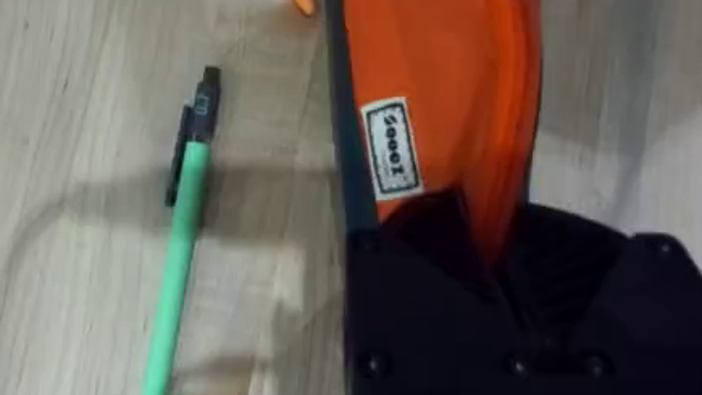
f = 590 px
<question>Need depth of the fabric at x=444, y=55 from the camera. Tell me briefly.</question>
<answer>Roughly 0.190 metres.</answer>
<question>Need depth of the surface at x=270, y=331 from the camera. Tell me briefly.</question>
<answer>Roughly 0.250 metres.</answer>
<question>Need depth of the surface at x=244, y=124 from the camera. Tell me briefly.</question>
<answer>Roughly 0.256 metres.</answer>
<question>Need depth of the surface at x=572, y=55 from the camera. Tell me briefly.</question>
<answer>Roughly 0.278 metres.</answer>
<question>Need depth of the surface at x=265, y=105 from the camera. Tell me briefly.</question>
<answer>Roughly 0.258 metres.</answer>
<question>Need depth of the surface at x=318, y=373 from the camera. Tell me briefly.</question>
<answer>Roughly 0.251 metres.</answer>
